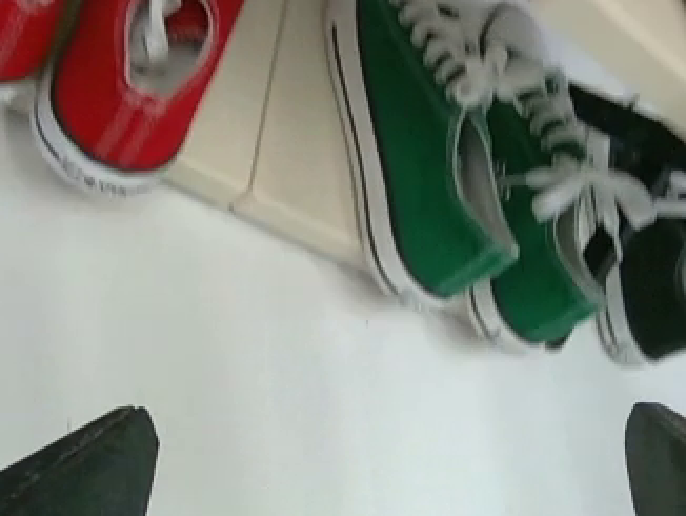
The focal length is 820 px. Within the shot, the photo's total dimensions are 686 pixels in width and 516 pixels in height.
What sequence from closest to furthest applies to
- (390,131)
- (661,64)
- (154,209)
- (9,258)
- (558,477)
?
(661,64) → (9,258) → (154,209) → (390,131) → (558,477)

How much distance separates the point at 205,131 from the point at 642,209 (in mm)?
259

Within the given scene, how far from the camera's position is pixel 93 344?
0.39 meters

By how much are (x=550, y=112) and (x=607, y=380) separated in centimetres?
22.3

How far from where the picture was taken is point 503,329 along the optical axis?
491 millimetres

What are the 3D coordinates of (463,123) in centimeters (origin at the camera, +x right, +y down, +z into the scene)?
(6.8, -7.5, 46.7)

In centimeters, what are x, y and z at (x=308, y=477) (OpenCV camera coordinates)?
(-1.8, 11.7, 43.4)

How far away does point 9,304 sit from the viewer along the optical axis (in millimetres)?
372

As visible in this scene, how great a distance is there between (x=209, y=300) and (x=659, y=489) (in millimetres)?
332

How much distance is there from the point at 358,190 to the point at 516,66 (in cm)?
11.6

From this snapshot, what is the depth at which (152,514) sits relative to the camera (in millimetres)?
377

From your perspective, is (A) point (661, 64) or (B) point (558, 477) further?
(B) point (558, 477)

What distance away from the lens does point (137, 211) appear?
42.8cm

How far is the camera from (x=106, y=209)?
16.43 inches

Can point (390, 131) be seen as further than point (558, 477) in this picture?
No

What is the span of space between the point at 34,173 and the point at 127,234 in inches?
2.02

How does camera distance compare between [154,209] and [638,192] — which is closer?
[154,209]

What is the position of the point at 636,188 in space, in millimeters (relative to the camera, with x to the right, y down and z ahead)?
(176, -41, 488)

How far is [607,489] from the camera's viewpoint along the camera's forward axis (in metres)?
0.58

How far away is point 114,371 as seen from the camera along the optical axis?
1.279 ft

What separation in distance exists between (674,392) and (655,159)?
9.35 inches

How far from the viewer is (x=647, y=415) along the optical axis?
13.7 centimetres

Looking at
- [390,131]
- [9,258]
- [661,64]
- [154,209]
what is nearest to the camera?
[661,64]
